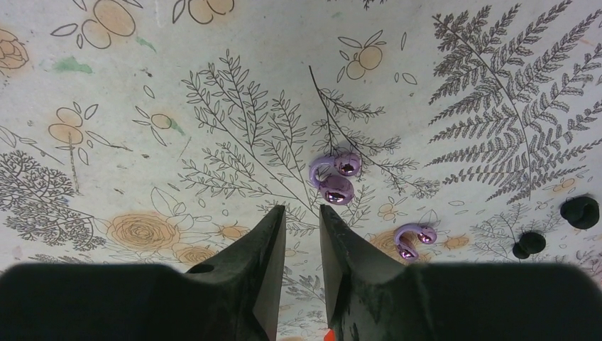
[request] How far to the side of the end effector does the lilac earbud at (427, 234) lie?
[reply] 3.5 inches right
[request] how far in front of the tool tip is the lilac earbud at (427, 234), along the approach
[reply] 1.0 inches
